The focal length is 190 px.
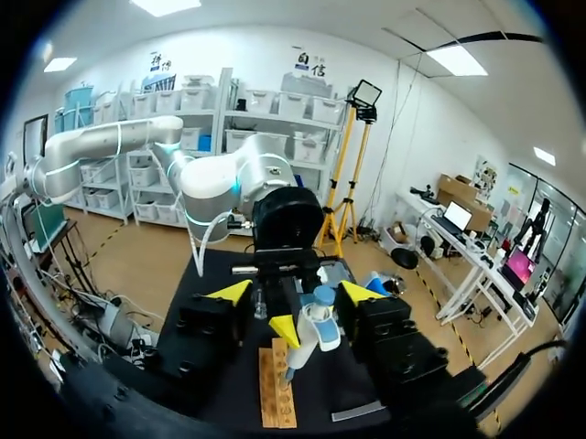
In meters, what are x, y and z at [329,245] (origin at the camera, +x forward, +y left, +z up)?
(2.374, -0.399, -0.391)

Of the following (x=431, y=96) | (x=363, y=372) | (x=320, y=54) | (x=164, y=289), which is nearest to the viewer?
(x=363, y=372)

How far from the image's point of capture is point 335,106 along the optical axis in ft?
5.17

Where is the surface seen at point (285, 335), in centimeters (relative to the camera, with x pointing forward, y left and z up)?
(15.8, 1.1, -11.5)

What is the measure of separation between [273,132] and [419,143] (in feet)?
6.98

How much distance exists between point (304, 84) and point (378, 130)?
1114mm

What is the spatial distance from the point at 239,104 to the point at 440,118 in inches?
115.08

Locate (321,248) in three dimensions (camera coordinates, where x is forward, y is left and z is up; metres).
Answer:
(2.290, -0.296, -0.410)

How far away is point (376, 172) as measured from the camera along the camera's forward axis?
2482mm

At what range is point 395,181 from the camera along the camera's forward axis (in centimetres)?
257.2

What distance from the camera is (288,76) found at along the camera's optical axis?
6.005 feet

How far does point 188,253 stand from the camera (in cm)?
173.8

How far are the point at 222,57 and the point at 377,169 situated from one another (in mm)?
2515

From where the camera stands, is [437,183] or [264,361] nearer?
[264,361]

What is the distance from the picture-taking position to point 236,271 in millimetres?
200

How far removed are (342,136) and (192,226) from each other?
5.428ft

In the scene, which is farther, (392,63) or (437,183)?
(437,183)

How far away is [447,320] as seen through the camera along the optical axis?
1264 millimetres

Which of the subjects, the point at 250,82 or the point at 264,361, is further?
the point at 250,82

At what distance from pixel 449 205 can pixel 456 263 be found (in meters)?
1.39

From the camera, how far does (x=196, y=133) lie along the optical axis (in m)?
1.63

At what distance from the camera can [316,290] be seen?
0.14 metres

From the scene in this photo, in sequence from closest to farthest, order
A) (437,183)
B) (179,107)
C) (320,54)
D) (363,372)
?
(363,372)
(179,107)
(320,54)
(437,183)
